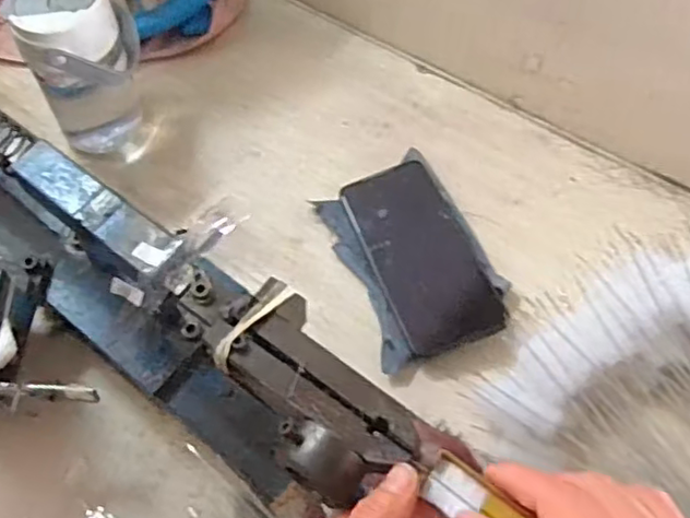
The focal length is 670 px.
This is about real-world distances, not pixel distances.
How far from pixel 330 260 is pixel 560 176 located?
0.220 m

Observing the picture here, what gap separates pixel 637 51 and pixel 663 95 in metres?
0.044

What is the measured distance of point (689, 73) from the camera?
53.4 cm

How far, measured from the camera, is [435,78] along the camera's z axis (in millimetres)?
655

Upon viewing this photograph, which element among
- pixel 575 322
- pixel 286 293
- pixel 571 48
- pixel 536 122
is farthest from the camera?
pixel 536 122

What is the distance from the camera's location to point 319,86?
65.1 cm

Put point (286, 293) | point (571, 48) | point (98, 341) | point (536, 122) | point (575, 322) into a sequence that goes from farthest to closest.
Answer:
point (536, 122), point (571, 48), point (575, 322), point (98, 341), point (286, 293)

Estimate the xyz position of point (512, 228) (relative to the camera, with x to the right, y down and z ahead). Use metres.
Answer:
(0.134, -0.028, 0.581)

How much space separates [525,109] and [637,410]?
0.925 feet

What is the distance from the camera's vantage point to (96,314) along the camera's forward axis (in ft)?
1.548

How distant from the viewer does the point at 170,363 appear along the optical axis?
0.458 m

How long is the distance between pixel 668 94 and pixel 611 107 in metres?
0.047

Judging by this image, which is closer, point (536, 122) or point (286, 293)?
point (286, 293)

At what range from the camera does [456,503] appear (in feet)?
1.078

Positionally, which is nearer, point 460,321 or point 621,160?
point 460,321

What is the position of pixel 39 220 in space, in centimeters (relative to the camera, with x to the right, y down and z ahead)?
(-24.7, -3.1, 50.6)

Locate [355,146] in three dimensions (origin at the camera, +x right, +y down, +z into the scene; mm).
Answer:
(6, -106, 618)

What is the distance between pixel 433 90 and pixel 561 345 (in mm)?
281

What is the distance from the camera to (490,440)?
488mm

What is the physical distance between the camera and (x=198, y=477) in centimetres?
47.5

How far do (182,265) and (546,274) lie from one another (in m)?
0.310

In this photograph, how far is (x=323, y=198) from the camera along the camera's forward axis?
576 millimetres

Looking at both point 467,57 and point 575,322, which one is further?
point 467,57
